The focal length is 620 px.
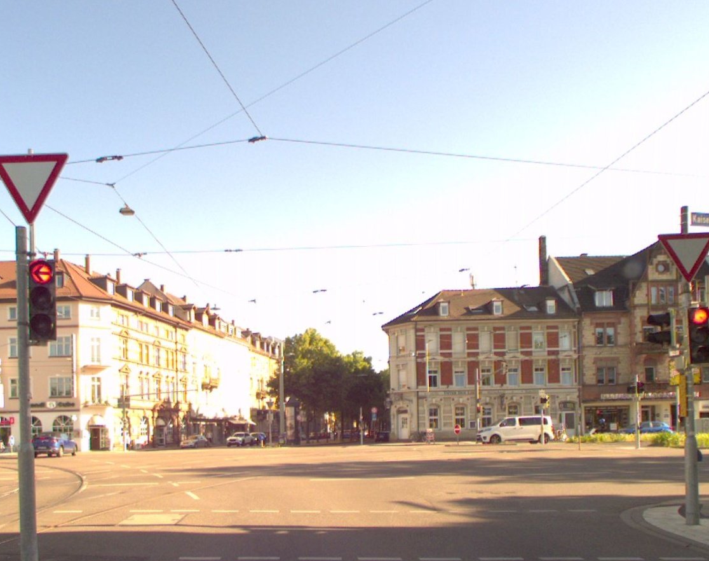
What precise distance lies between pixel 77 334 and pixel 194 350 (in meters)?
22.1

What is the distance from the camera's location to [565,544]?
7.68 m

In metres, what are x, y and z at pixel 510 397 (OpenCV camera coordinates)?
(14.23, 10.80, 59.05)

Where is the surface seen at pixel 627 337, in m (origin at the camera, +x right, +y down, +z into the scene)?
(24.85, 5.62, 61.65)

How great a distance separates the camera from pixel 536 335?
6095 centimetres

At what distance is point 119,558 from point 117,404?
5558 centimetres

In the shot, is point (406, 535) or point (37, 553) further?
point (406, 535)

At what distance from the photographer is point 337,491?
510 inches

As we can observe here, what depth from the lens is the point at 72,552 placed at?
250 inches

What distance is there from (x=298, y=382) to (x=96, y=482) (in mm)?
51941

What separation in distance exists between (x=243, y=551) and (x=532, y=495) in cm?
796

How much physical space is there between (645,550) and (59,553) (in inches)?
276

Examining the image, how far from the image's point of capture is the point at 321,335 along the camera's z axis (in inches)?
2771

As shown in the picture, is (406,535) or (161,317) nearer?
(406,535)

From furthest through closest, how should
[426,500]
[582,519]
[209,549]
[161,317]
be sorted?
[161,317] > [426,500] > [582,519] > [209,549]

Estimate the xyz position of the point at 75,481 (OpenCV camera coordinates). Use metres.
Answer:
(-7.90, 5.44, 15.83)

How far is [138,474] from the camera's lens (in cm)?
1809

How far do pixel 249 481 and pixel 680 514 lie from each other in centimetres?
969

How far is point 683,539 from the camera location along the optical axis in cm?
815

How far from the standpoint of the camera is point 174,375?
231 ft

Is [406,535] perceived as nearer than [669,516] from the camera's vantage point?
Yes

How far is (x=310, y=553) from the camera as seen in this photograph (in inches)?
267

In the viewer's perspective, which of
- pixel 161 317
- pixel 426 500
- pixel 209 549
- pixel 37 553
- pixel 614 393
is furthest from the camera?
pixel 161 317
